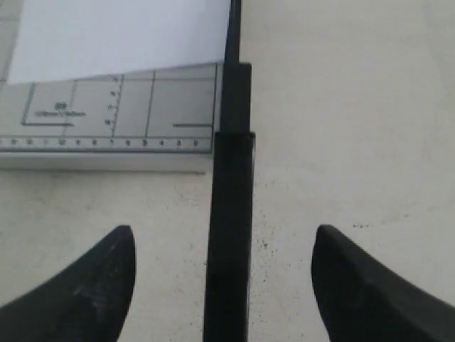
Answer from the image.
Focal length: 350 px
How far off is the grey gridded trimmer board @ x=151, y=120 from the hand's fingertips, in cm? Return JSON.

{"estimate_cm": 11.4}

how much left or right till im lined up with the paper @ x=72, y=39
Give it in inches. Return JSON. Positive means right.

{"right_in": -4.0}

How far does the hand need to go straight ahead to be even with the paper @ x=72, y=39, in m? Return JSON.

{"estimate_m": 0.150}

